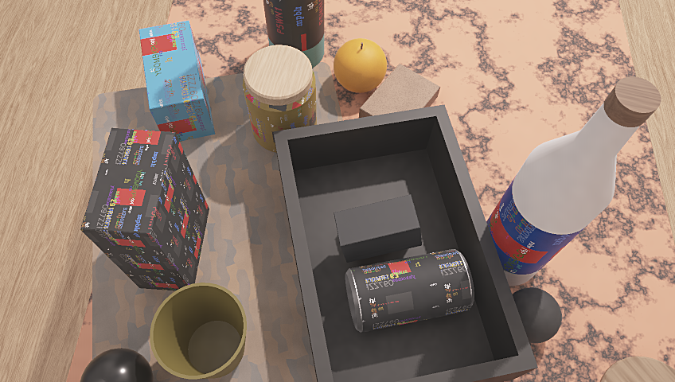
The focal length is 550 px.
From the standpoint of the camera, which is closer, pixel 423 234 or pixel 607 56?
pixel 423 234

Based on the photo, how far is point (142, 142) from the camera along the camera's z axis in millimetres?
497

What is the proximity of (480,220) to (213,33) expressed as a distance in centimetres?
46.1

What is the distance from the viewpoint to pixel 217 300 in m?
0.54

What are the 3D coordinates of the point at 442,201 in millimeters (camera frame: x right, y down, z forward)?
(126, 13, 658)

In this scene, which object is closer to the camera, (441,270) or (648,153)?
(441,270)

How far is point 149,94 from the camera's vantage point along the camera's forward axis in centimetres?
63.2

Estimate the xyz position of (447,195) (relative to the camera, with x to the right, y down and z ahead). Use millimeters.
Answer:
(128, 5, 636)

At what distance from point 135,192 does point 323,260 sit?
0.23 meters

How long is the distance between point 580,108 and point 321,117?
34.4cm

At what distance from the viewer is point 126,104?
2.354 feet

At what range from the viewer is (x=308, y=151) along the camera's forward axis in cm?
64.0

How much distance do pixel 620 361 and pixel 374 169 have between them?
34.0 cm

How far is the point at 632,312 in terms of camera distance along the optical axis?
0.60m

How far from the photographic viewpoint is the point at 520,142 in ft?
2.30

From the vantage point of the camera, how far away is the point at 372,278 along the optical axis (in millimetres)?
546

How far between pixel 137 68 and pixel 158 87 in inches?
41.74

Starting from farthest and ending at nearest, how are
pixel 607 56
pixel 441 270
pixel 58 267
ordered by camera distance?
pixel 58 267 > pixel 607 56 > pixel 441 270

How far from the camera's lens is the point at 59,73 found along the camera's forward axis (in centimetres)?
158.7

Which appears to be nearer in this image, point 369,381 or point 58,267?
point 369,381

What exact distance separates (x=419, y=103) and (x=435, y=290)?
261mm

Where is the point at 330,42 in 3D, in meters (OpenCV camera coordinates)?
(-0.010, -0.209, 0.773)

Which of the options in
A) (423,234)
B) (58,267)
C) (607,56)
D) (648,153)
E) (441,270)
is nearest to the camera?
(441,270)
